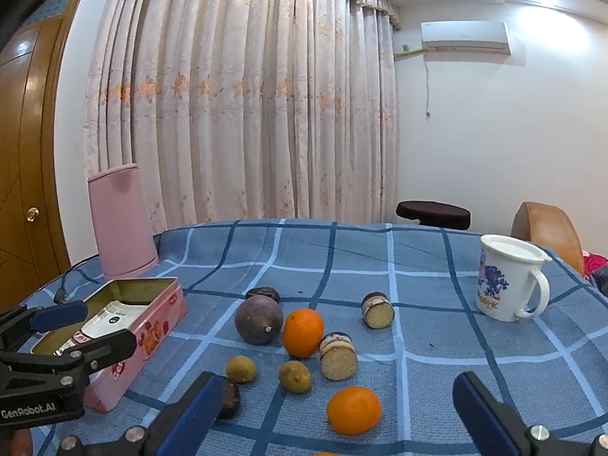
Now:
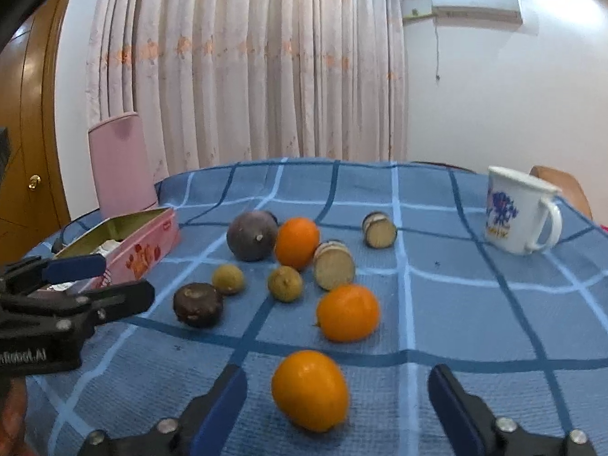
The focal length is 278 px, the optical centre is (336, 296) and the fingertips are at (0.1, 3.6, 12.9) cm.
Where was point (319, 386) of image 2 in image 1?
out of view
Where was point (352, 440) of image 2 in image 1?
out of view
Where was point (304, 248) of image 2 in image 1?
[310, 340]
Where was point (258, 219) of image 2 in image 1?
[264, 307]
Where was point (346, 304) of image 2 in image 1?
[352, 405]
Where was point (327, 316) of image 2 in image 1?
[336, 416]
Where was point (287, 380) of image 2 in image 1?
out of view
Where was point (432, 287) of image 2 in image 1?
[427, 372]
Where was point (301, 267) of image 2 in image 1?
[307, 356]
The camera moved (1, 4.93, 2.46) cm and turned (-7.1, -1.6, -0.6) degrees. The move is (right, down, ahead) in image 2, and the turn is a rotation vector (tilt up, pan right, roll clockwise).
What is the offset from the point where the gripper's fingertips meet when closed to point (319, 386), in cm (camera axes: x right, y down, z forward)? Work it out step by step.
Same point in image 1: out of view, so can't triangulate
Estimated depth ≈ 11.6 cm
Right of the camera = (x - centre x) × depth / focal length = (319 - 336) × 11.6 / 278 = -0.7 cm
Down from the camera = (y - centre y) × depth / focal length = (386 - 296) × 11.6 / 278 = 3.8 cm
Offset = (right, down, depth) - fingertips = (-0.7, 3.8, 11.6) - (0.1, 3.6, 12.9) = (-0.8, 0.2, -1.3) cm
Between the fingers? yes
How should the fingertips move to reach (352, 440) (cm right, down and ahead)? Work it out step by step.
Same point in image 1: out of view, so can't triangulate
Estimated depth ≈ 12.0 cm
Right of the camera ≈ 0.8 cm
Down from the camera ≈ 6.9 cm
Offset = (right, down, depth) - fingertips = (0.8, 6.9, 12.0) - (0.1, 3.6, 12.9) = (0.7, 3.3, -0.9) cm
Between the fingers? no
